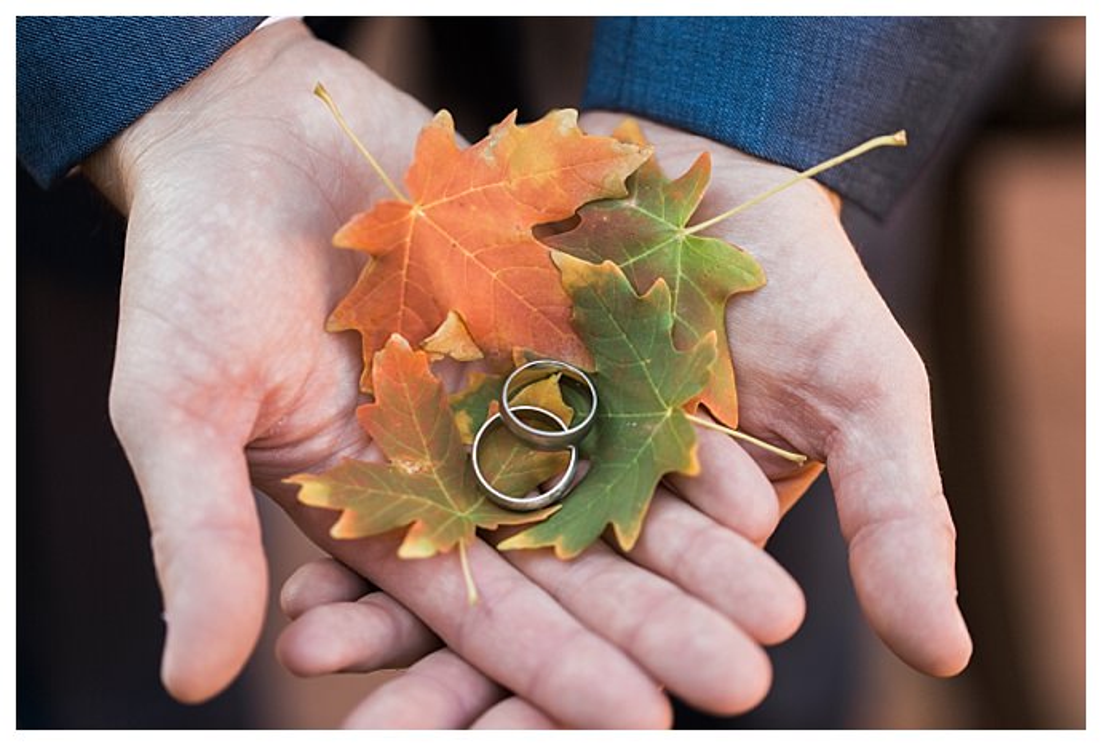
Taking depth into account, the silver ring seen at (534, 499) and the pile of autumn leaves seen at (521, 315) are 4.4 centimeters apart.
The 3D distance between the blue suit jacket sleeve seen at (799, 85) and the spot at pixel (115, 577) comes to 22.3 centimeters.
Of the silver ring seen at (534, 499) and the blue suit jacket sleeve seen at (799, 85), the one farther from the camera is the blue suit jacket sleeve.
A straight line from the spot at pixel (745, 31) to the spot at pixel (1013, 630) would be 25.6 centimeters long.
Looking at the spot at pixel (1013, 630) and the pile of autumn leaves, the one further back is the spot at pixel (1013, 630).
